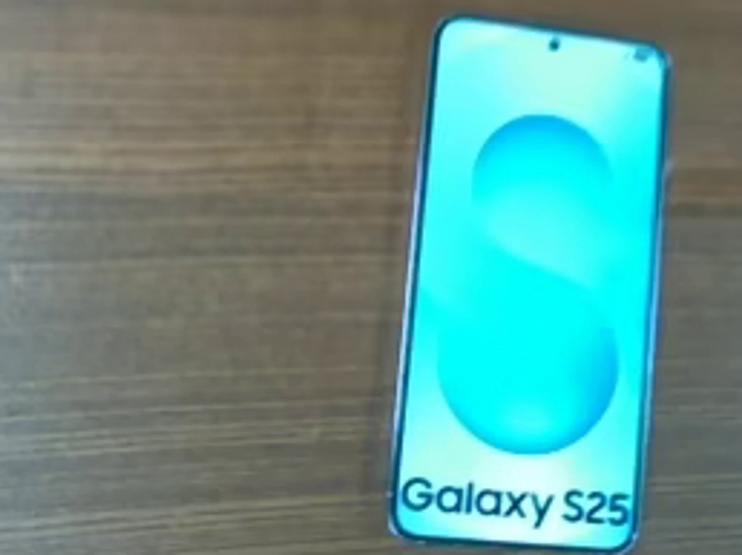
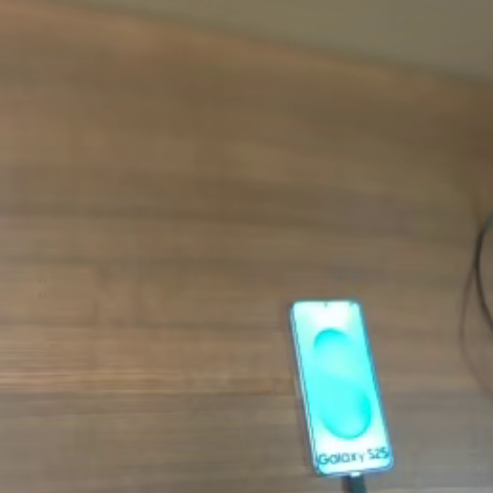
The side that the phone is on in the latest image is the right.
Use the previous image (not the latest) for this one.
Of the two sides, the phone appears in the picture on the right.
